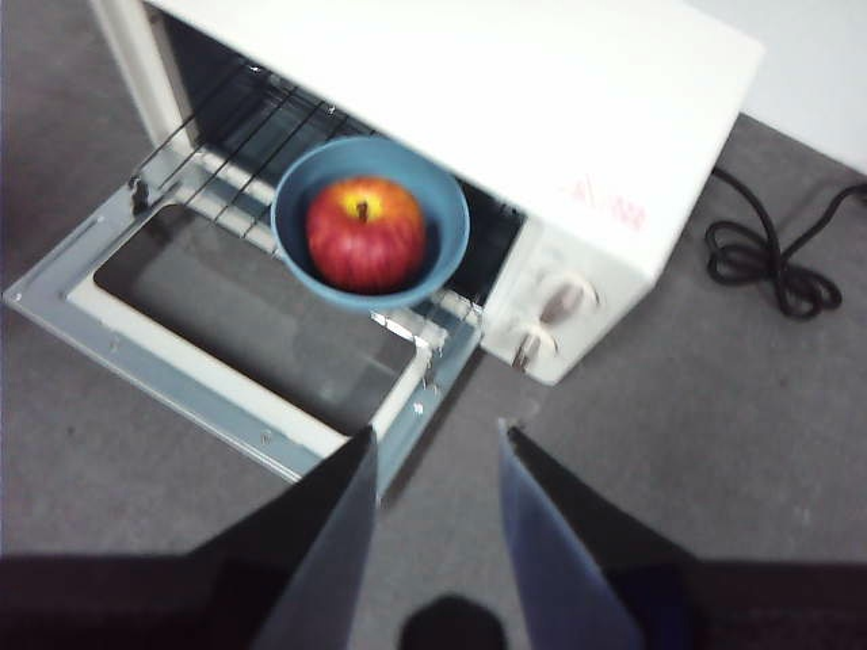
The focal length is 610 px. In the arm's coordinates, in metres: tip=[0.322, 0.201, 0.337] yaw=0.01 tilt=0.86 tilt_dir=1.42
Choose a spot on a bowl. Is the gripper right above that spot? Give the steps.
Bowl: at (450, 251)
Where the gripper would land: (351, 575)
Gap right in the image ~ 0.038 m
Gap up in the image ~ 0.173 m
Image right, in the arm's axes = (cos(yaw), sin(yaw)) = (cos(0.01), sin(0.01)) = (1.000, 0.010)
Image up, in the arm's axes = (-sin(yaw), cos(yaw)) = (-0.010, 1.000)
Move = gap right * image right + gap up * image up = 0.038 * (1.000, 0.010) + 0.173 * (-0.010, 1.000) = (0.036, 0.173) m
Target = tip + move = (0.322, 0.201) + (0.036, 0.173) = (0.358, 0.374) m
Length of the move = sqrt(0.036**2 + 0.173**2) = 0.177 m
Lined up (within 0.02 m)? 0.177 >= 0.02, so no
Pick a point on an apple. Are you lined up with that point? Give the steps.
Apple: at (367, 234)
Where the gripper would land: (351, 575)
Gap right in the image ~ -0.013 m, ignoring height (the point only appears right of the landing spot because of the viewpoint)
Gap up in the image ~ 0.167 m
Image right, in the arm's axes = (cos(yaw), sin(yaw)) = (cos(0.01), sin(0.01)) = (1.000, 0.010)
Image up, in the arm's axes = (-sin(yaw), cos(yaw)) = (-0.010, 1.000)
Move = gap right * image right + gap up * image up = -0.013 * (1.000, 0.010) + 0.167 * (-0.010, 1.000) = (-0.015, 0.167) m
Target = tip + move = (0.322, 0.201) + (-0.015, 0.167) = (0.307, 0.368) m
Length of the move = sqrt((-0.015)**2 + 0.167**2) = 0.168 m
Lined up (within 0.02 m)? 0.168 >= 0.02, so no
